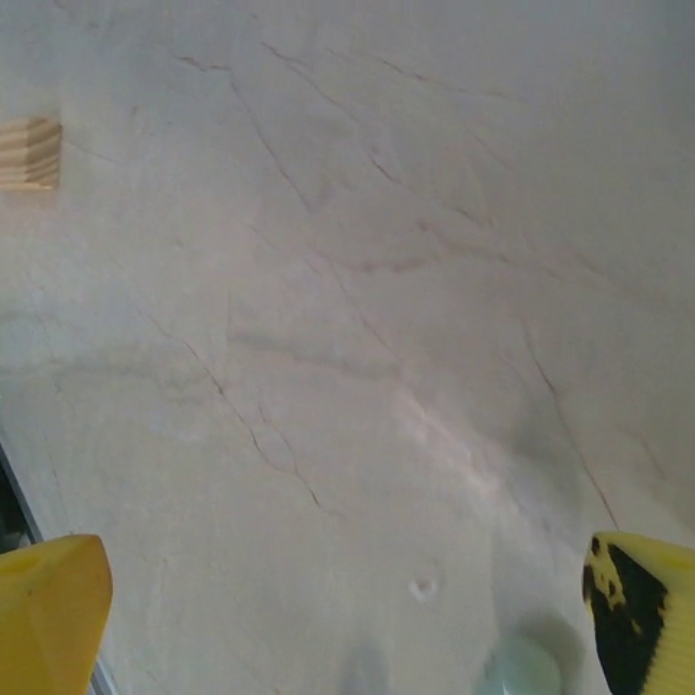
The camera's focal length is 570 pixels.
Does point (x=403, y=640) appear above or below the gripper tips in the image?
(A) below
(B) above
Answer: A
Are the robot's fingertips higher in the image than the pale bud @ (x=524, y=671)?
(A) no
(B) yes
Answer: B
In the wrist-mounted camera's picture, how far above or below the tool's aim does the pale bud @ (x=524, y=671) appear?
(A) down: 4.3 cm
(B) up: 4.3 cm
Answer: A
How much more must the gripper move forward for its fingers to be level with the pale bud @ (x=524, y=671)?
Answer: 1.1 cm
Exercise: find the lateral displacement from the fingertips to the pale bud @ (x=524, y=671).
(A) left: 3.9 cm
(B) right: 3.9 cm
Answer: B
